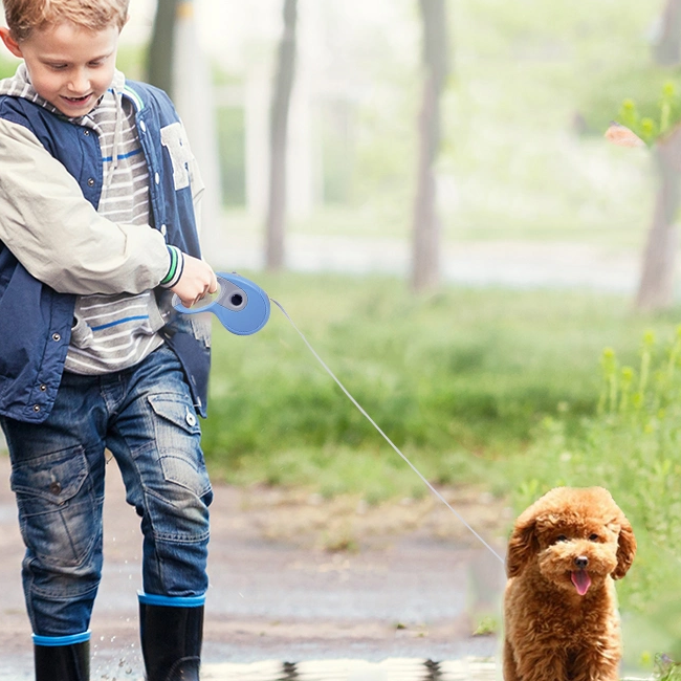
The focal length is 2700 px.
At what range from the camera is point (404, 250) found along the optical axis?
1978 centimetres

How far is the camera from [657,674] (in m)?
7.40

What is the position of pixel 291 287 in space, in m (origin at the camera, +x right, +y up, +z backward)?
(-0.38, 0.41, -21.17)

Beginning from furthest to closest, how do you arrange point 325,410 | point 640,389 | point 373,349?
point 373,349 > point 325,410 > point 640,389

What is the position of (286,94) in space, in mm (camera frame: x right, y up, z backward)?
(-422, 1921, -21134)

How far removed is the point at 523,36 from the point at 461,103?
672 mm

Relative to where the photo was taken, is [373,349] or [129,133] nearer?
[129,133]

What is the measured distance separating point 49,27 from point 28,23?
0.06 meters

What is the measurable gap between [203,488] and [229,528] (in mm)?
6038

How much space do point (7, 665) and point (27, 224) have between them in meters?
2.76

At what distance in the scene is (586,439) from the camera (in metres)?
11.0

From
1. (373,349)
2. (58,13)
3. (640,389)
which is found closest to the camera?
(58,13)

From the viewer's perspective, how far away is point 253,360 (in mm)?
18094

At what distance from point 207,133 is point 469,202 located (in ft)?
8.87

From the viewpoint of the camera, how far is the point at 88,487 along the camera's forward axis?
6180mm

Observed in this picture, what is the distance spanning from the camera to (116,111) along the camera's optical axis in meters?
6.17

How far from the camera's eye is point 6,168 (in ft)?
19.1

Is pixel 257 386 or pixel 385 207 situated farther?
pixel 385 207

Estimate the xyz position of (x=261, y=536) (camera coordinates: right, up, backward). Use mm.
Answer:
(-348, -864, -11893)

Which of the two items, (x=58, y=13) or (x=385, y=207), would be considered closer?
(x=58, y=13)

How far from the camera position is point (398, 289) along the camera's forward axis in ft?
64.6

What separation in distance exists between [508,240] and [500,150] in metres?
0.69

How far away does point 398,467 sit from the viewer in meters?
13.8
